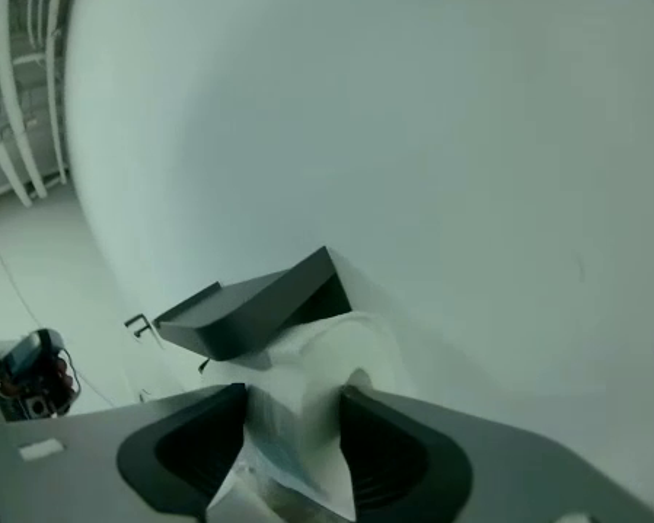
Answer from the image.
Find the distance between the spot at pixel <239, 102> and the camera. Give it in cm.
Answer:
14.0
Of the spot at pixel <335, 126> and the spot at pixel <131, 380>, which has the smaller depth?
Answer:
spot at pixel <335, 126>
Let me know the depth of the spot at pixel <437, 105>. Give it in cm.
Answer:
9.1
Would you say the spot at pixel <201, 277> or the spot at pixel <121, 312> is farther from the camera?
Answer:
spot at pixel <121, 312>
Please report the distance between the lens and the spot at pixel <124, 354>. Give it in cm.
Answer:
128.4
